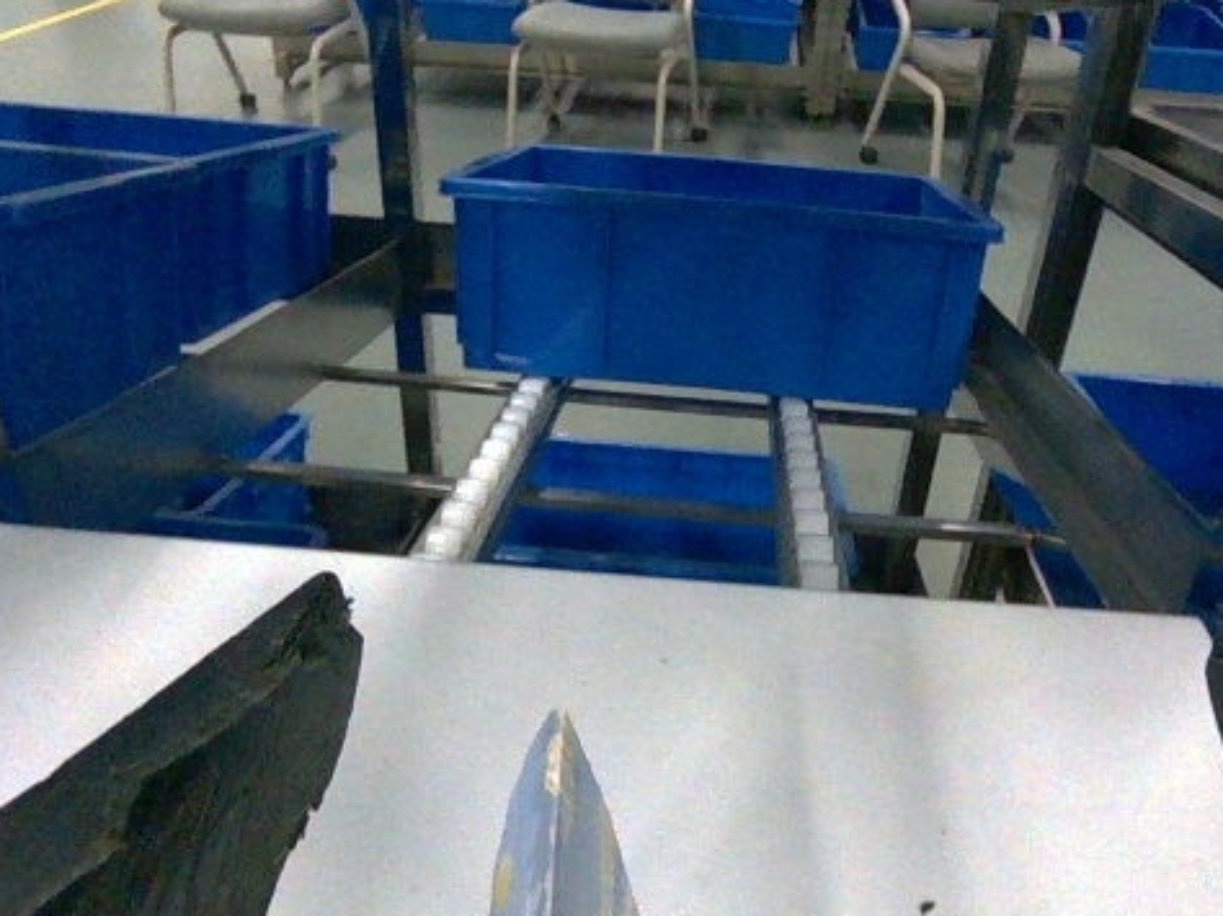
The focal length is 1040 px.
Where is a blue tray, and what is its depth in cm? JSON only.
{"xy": [607, 264], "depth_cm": 87.5}
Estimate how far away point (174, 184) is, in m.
0.813
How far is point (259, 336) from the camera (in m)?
0.834
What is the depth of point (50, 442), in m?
0.574
